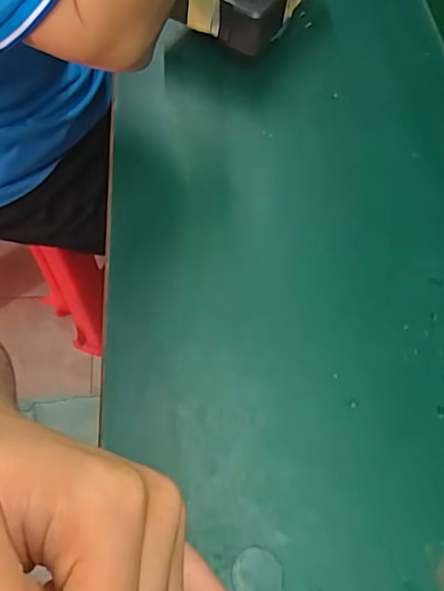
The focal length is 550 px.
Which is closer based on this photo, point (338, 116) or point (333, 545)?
point (333, 545)

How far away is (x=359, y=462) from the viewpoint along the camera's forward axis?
0.396 meters

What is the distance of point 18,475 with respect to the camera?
14.0 centimetres

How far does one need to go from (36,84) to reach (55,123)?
0.065 meters

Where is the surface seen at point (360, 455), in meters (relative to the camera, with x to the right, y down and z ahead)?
(0.090, 0.103, 0.398)

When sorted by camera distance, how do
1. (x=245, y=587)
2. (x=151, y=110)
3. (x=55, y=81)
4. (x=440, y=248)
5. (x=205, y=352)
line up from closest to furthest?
(x=245, y=587) → (x=205, y=352) → (x=440, y=248) → (x=151, y=110) → (x=55, y=81)

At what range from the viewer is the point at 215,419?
0.400 meters

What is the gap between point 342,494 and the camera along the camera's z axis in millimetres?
388

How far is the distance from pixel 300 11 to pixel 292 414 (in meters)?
0.422

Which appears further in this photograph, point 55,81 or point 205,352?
point 55,81

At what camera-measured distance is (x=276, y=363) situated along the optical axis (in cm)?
42.0

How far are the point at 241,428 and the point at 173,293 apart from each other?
112mm

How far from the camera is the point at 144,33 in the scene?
40.3cm

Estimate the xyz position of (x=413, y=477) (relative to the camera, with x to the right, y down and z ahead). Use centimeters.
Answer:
(12.3, 11.5, 39.4)

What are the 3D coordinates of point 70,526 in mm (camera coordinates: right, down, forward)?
(-35, 52, 133)

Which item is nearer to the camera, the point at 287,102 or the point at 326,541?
the point at 326,541

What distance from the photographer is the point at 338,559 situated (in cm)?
37.3

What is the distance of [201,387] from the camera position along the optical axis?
0.406m

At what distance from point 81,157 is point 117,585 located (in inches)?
24.29

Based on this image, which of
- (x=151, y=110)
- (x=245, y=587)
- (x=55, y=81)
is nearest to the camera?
(x=245, y=587)

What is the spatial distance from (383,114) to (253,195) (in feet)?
0.525

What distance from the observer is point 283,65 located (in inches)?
21.59

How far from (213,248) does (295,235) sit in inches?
2.78
